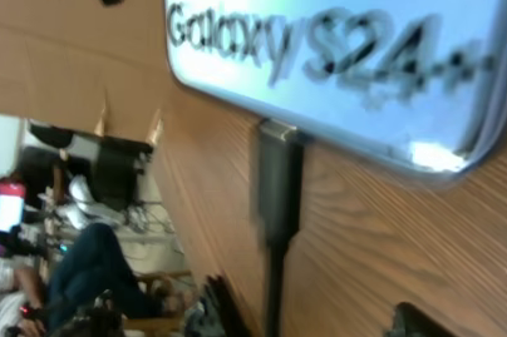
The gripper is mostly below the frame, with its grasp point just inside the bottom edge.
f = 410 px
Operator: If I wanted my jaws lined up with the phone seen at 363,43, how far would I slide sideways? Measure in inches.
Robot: right: 0.5
